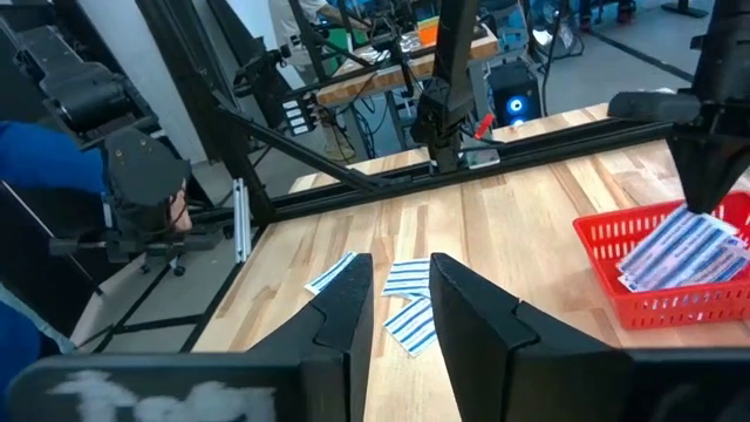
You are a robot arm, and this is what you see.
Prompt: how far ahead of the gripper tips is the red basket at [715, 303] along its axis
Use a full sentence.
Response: Depth-wise, along the approach, the red basket lies in front of the fingers by 6.3 inches.

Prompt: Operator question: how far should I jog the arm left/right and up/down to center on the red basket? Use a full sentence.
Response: In the wrist camera view, aligning the jaws with the red basket takes a move of 10.3 inches to the right and 4.7 inches down.

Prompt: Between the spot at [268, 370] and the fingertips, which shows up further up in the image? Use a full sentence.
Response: The fingertips are further up in the image.

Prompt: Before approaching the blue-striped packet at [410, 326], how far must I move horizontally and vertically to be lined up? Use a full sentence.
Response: Aiming the tool tip at the blue-striped packet at [410, 326] without moving forward requires 1.3 inches to the right and 8.5 inches down.

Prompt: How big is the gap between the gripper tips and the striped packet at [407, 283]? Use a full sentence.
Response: Measured at the fingertips, my distance to the striped packet at [407, 283] is 15.2 inches.

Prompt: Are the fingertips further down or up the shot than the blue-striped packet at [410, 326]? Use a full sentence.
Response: In the shot, the fingertips appear further up.

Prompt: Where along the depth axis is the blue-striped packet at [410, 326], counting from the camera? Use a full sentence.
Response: Along the camera's viewing axis, the blue-striped packet at [410, 326] is 16.6 inches out.

